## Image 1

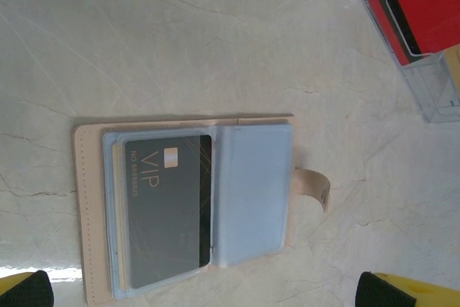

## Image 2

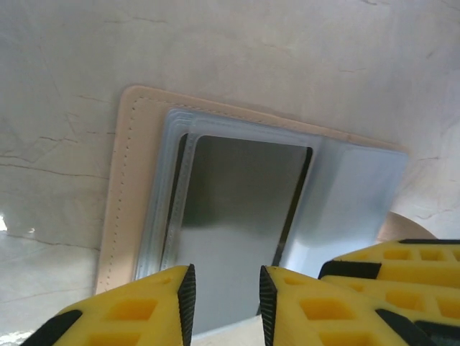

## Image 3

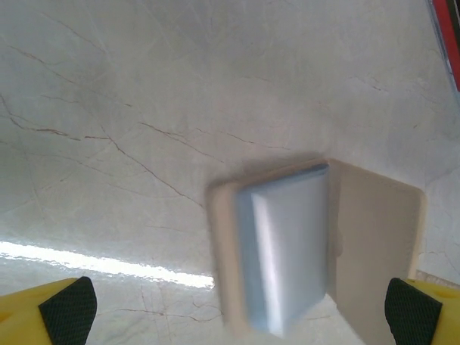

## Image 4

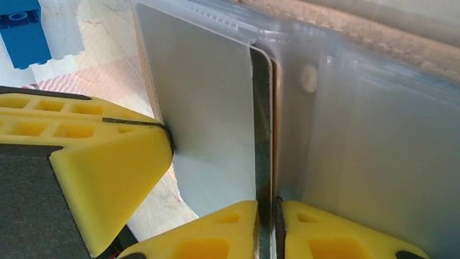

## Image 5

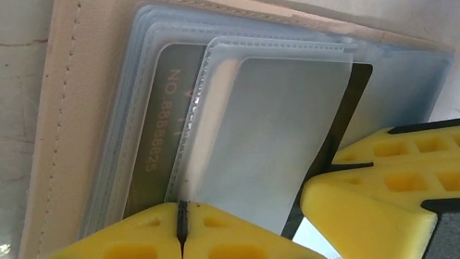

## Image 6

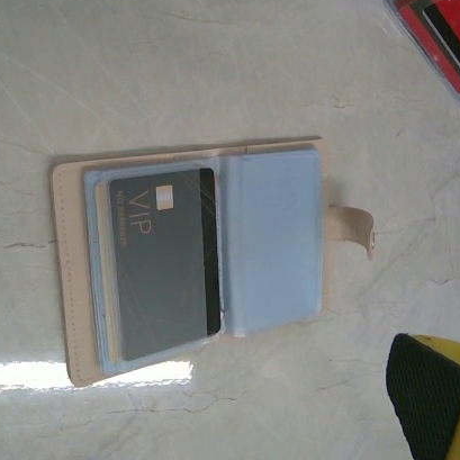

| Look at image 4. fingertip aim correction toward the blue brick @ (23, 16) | 21.0 cm to the left and 0.7 cm up |
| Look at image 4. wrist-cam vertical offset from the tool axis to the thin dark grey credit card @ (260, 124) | 2.7 cm up |
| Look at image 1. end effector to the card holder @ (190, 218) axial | 9.1 cm |
